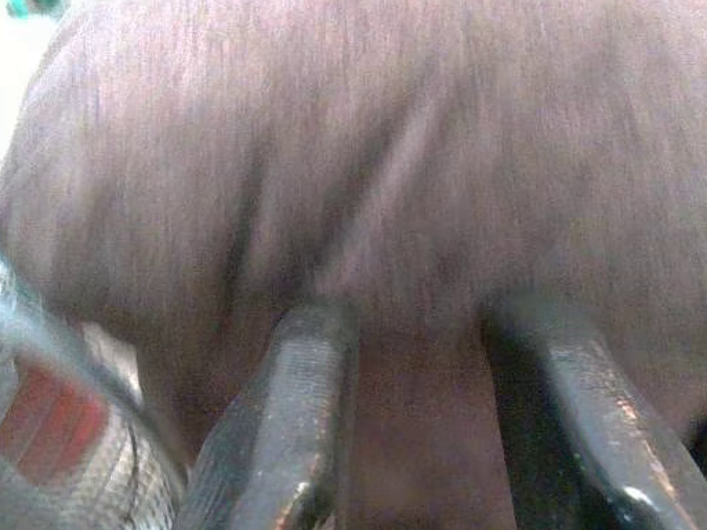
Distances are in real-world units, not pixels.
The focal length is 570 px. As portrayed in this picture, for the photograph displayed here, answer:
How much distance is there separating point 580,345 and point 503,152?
41mm

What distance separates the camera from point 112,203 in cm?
10.5

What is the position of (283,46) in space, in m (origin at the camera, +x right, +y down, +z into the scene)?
(-0.013, -0.040, 0.103)

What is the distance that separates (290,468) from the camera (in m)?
0.056

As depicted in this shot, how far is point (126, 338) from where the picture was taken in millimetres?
122

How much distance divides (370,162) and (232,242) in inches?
1.16

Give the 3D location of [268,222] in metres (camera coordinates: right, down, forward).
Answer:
(-0.015, -0.008, 0.103)

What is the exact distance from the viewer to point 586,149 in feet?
0.338

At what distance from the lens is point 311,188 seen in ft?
0.334

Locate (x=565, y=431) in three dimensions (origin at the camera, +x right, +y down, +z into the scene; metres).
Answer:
(0.024, 0.019, 0.061)

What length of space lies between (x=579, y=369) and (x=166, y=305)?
3.09 inches

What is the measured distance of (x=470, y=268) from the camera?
10.5 centimetres

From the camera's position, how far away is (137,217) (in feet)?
0.341

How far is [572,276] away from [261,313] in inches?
2.44

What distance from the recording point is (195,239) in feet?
0.342

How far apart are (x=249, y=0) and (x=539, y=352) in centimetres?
8.5

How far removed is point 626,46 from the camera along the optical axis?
0.110 m

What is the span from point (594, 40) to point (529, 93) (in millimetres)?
20
